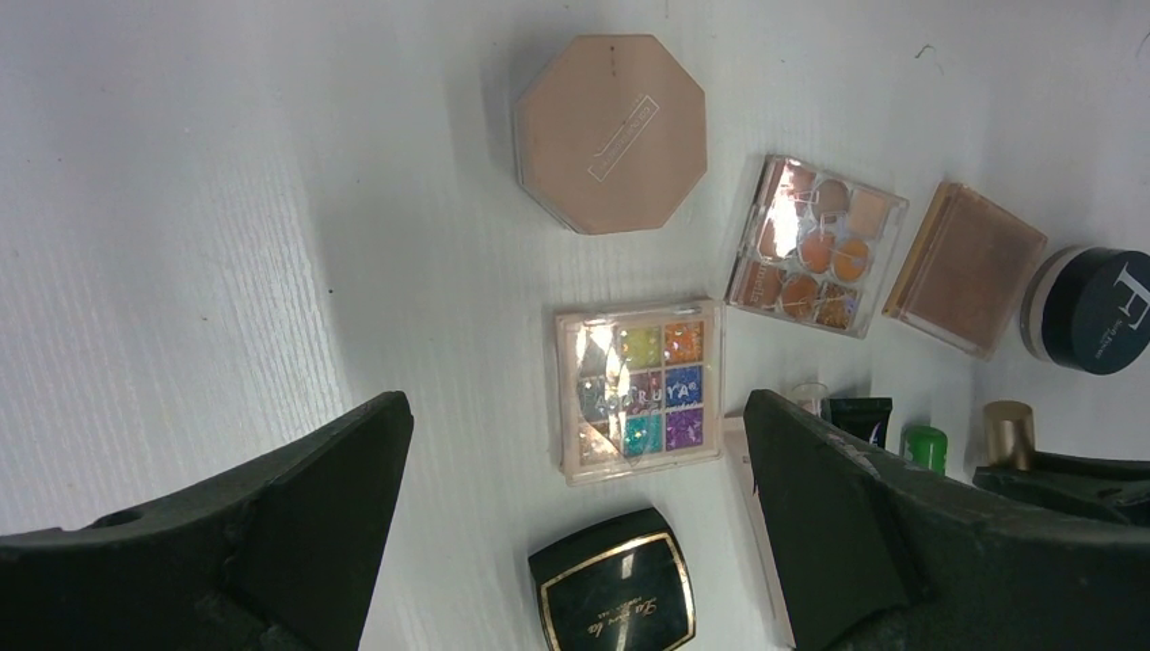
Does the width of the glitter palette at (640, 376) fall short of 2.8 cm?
no
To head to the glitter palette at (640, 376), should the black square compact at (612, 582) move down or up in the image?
up
